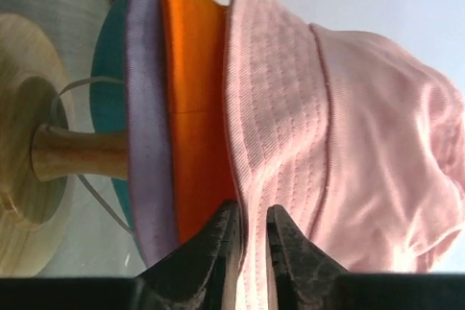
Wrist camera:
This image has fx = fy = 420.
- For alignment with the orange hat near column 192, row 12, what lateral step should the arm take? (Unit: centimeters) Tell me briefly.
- 2.2cm left or so.
